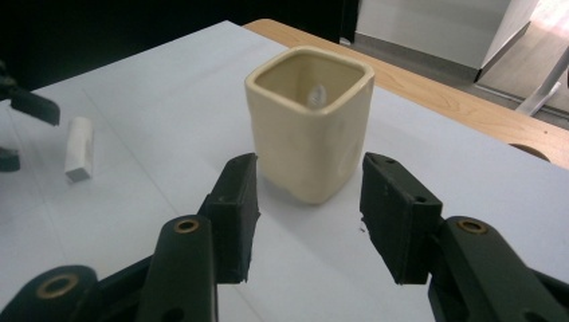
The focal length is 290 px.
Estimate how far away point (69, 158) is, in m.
0.302
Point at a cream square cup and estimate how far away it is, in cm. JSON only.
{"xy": [309, 133], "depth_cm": 19.9}
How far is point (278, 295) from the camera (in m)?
0.214
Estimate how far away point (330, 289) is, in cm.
21.5
